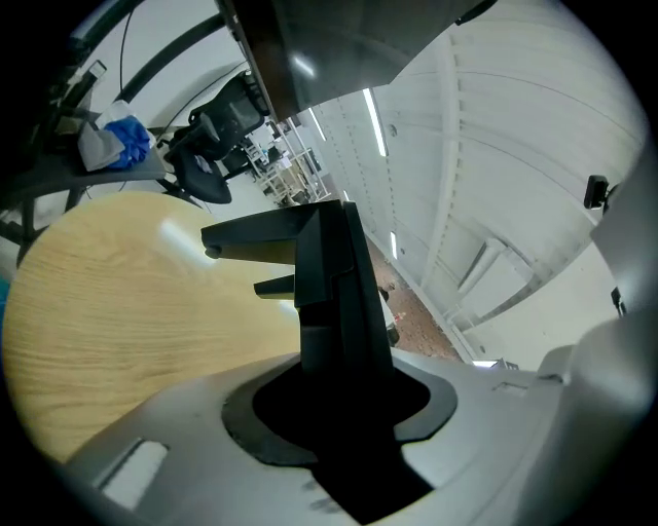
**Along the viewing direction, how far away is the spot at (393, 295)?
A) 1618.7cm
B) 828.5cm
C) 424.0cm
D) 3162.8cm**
C)

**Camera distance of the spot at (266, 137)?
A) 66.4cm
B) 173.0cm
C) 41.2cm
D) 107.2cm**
B)

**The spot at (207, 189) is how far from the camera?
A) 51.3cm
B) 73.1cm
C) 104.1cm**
B)

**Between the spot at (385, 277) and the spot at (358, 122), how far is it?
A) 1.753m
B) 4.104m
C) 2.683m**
B)

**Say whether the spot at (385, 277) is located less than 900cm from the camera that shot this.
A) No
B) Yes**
B)

